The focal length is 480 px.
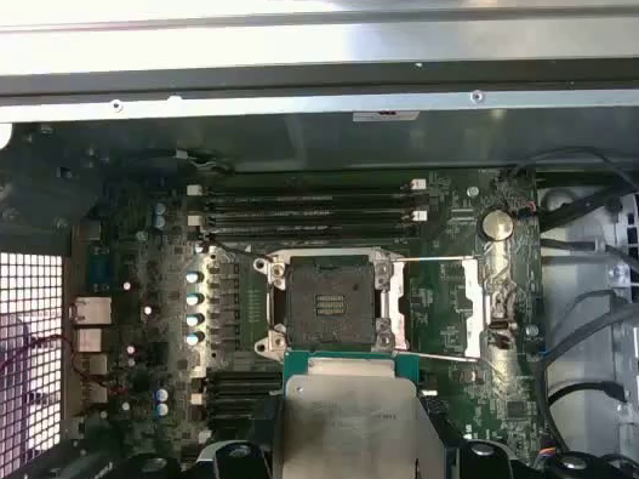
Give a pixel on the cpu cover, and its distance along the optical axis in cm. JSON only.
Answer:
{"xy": [474, 308], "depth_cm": 32.3}

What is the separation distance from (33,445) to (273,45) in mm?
302

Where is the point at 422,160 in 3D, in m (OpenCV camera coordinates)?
(0.068, -0.052, 0.318)

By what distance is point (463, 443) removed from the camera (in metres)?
0.117

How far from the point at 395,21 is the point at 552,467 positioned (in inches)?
13.03

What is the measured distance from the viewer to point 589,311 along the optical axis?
335mm

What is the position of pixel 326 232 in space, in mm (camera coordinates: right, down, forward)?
(5, -5, 327)

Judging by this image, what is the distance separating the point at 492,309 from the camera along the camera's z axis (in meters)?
0.322

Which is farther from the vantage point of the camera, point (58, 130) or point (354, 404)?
point (58, 130)

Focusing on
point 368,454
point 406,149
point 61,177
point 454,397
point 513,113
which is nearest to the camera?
point 368,454

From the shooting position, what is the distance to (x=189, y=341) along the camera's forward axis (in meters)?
0.318

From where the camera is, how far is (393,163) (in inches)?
12.53

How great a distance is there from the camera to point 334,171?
32.7 centimetres

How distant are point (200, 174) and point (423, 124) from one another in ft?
0.529

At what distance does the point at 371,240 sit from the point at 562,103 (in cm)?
16.6

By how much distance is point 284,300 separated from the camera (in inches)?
12.73

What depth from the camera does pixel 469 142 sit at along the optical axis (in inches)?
10.75

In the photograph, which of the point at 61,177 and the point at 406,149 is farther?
the point at 406,149
